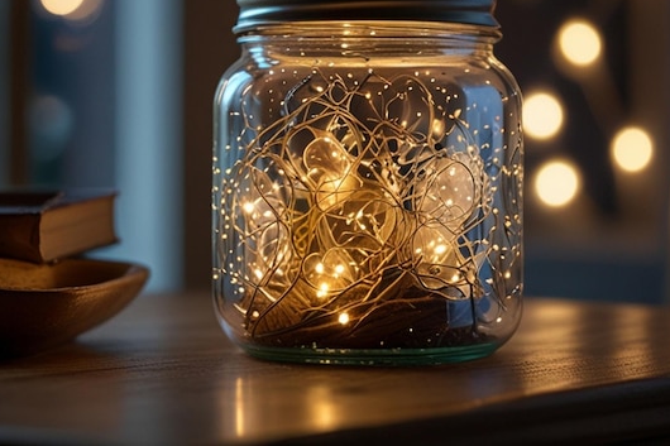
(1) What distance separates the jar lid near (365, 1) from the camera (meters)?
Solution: 0.641 m
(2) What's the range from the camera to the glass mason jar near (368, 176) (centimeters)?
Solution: 64.9 cm
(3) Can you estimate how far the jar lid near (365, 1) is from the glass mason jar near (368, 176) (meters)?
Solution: 0.060 m
